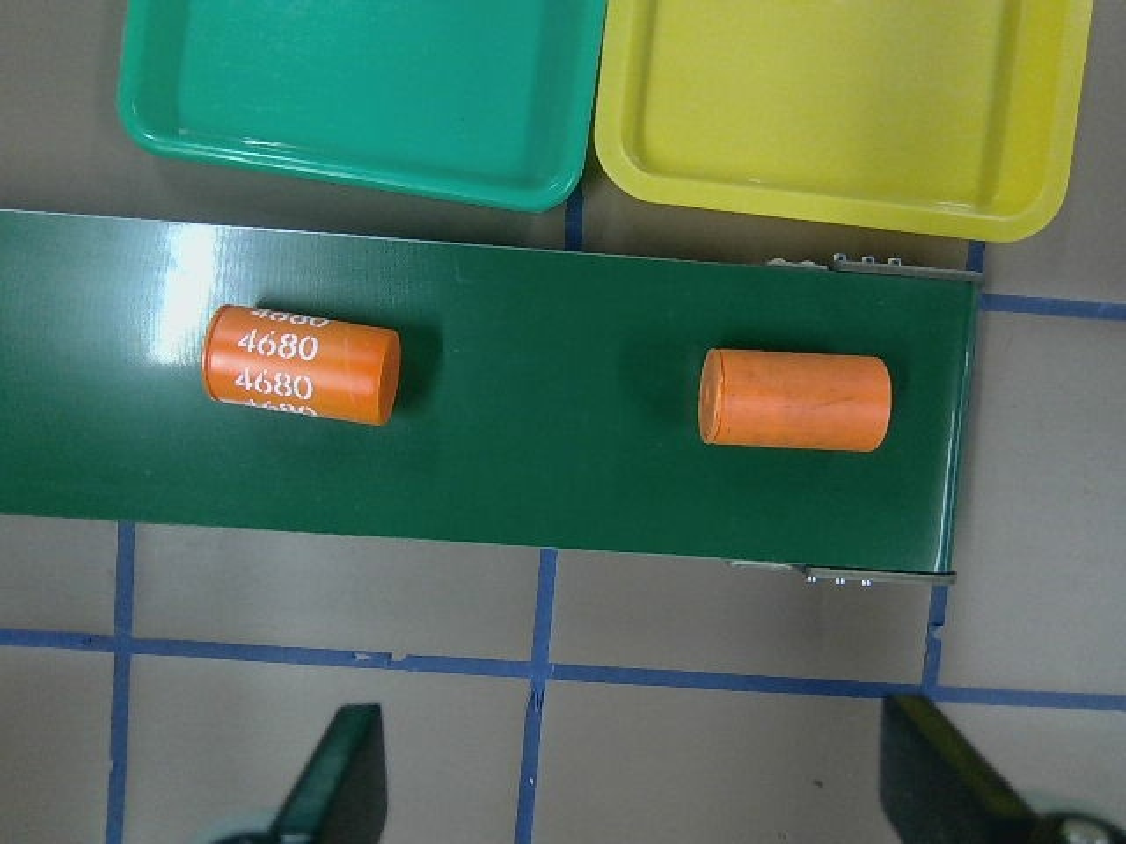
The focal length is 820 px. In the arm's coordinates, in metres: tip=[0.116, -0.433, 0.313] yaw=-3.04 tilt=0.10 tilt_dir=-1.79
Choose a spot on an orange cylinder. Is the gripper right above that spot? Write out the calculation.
Orange cylinder: at (284, 361)
Going straight down, the gripper lands at: (576, 529)
Gap right in the picture ≈ -0.135 m
Gap up in the picture ≈ 0.087 m
Picture right, in the arm's axes = (cos(yaw), sin(yaw)) = (cos(-3.04), sin(-3.04)) = (-0.995, -0.101)
Picture up, in the arm's axes = (-sin(yaw), cos(yaw)) = (0.101, -0.995)
Move = gap right · picture right + gap up · picture up = -0.135 · (-0.995, -0.101) + 0.087 · (0.101, -0.995) = (0.143, -0.073) m
Target = tip + move = (0.116, -0.433) + (0.143, -0.073) = (0.259, -0.506) m
Distance to move = √(0.143² + (-0.073)²) = 0.161 m
Lined up (within 0.02 m)? 0.161 ≥ 0.02, so no
